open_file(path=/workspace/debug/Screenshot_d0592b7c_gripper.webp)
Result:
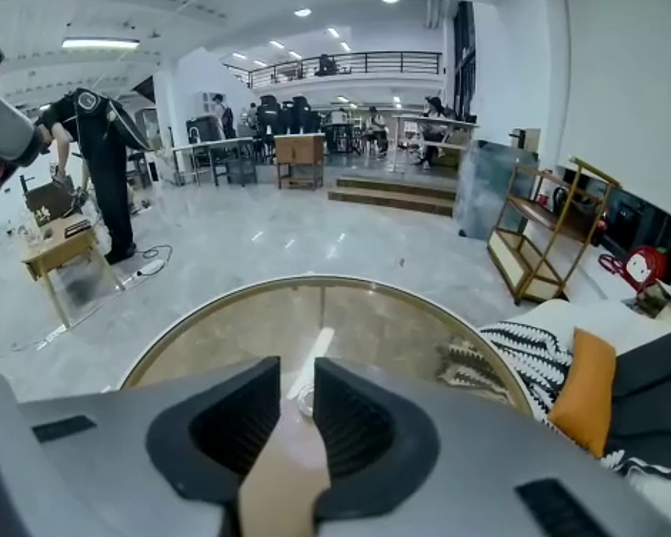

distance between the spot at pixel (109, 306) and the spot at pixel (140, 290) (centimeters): 21
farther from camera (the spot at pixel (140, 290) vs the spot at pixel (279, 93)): spot at pixel (279, 93)
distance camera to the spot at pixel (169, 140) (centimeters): 328
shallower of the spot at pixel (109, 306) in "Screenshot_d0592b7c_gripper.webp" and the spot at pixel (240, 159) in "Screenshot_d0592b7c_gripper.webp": spot at pixel (109, 306) in "Screenshot_d0592b7c_gripper.webp"
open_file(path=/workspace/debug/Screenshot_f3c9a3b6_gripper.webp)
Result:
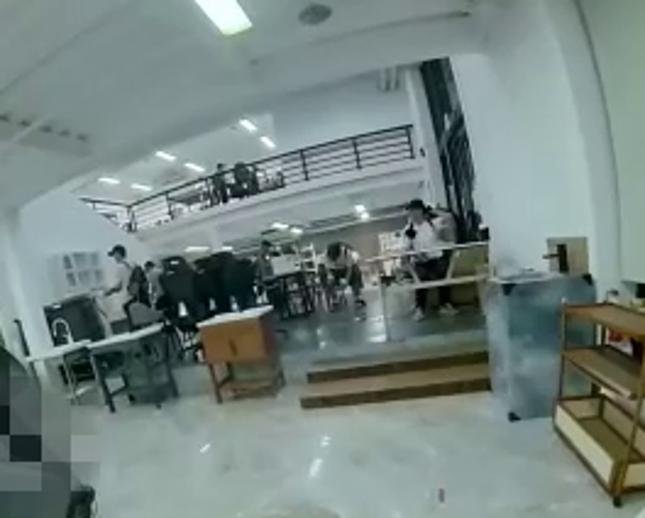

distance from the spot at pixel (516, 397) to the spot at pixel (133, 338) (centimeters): 322
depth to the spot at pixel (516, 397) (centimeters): 187
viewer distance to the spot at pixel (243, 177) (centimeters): 477
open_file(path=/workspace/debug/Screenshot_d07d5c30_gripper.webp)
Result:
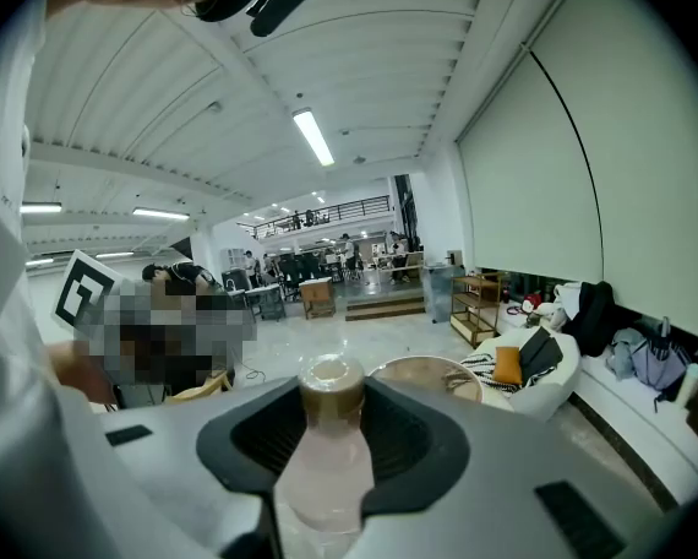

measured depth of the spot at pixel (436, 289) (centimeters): 248
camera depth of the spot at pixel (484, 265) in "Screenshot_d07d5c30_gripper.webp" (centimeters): 217
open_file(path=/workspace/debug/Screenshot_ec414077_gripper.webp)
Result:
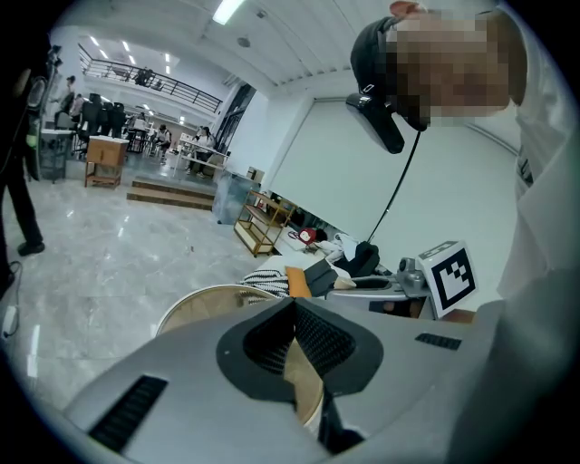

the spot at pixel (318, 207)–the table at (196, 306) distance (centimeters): 162
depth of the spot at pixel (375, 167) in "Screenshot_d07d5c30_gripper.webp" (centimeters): 335
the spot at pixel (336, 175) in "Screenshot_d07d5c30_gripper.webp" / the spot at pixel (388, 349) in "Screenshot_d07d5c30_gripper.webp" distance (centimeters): 329
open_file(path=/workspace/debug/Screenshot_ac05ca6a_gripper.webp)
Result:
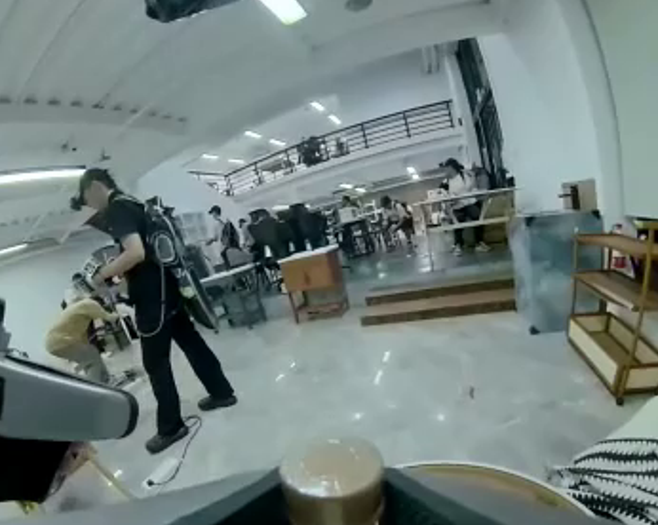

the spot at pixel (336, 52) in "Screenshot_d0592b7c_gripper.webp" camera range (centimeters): 329
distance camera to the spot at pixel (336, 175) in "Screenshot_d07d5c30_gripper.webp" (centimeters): 345
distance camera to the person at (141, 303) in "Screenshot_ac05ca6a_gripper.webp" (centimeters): 142
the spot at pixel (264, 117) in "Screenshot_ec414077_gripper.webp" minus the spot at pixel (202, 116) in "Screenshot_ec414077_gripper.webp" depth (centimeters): -180
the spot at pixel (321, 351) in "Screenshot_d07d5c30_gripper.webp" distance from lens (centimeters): 226
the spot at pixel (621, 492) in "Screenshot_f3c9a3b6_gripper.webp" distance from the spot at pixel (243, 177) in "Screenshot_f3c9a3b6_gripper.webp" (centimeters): 472
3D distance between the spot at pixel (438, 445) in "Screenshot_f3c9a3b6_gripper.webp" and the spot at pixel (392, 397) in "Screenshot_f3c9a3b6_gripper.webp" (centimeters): 75
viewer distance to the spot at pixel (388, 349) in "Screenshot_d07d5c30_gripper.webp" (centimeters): 205
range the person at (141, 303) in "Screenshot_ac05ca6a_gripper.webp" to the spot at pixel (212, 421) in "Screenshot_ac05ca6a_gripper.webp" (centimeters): 85
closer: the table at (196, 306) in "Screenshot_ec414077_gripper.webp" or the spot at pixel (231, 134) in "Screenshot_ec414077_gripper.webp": table at (196, 306) in "Screenshot_ec414077_gripper.webp"
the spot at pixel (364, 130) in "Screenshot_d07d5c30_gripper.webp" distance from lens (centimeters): 223
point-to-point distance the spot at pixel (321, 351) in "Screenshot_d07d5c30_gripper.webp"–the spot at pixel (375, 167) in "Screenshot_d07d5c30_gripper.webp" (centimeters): 342
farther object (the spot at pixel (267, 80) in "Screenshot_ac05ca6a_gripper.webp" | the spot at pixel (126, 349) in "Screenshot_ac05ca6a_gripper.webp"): spot at pixel (126, 349) in "Screenshot_ac05ca6a_gripper.webp"
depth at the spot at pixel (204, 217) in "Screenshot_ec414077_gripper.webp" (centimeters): 192
